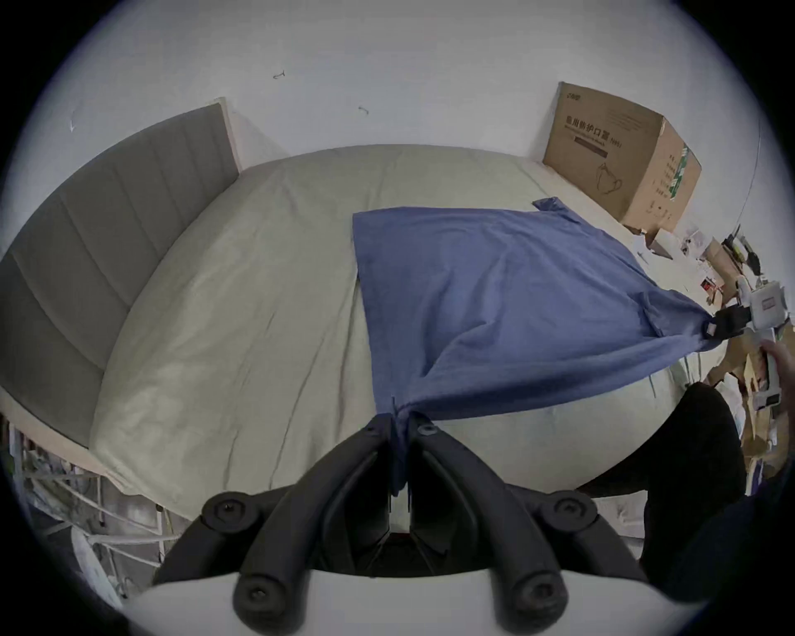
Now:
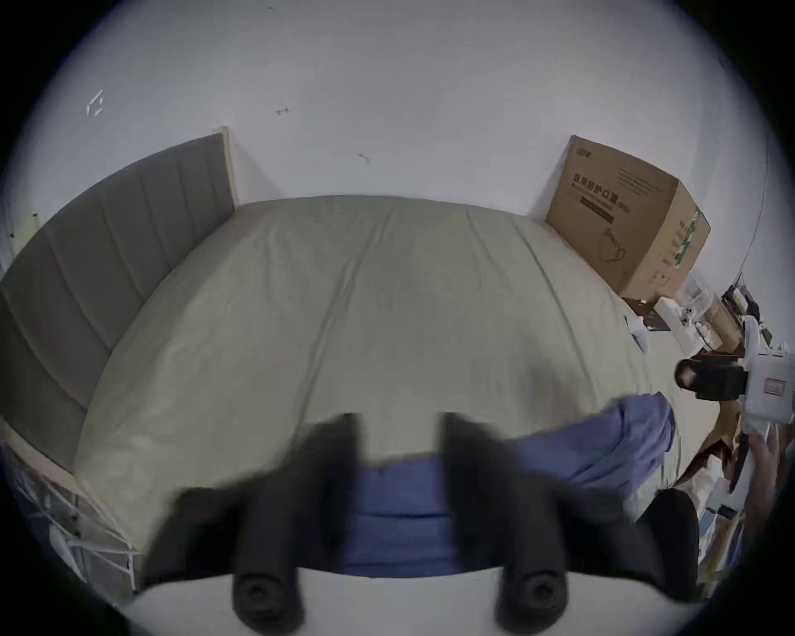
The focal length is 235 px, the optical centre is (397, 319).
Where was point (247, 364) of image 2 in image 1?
[288, 269]
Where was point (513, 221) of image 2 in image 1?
[513, 160]
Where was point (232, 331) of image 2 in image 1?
[266, 250]
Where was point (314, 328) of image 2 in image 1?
[351, 234]
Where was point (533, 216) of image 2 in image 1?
[531, 157]
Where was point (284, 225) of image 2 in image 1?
[296, 172]
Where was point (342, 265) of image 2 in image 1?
[364, 191]
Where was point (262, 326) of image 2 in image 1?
[297, 240]
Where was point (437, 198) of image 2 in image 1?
[438, 143]
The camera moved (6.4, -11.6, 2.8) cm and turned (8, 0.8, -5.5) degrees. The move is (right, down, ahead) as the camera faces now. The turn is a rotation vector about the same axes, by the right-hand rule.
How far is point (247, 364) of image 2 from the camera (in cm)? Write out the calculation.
In image 1: (288, 269)
Lens distortion: too large to triangulate
Depth by eye ≈ 31.3 cm
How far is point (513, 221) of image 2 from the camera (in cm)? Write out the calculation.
In image 1: (513, 160)
Lens distortion: too large to triangulate
Depth by eye ≈ 88.2 cm
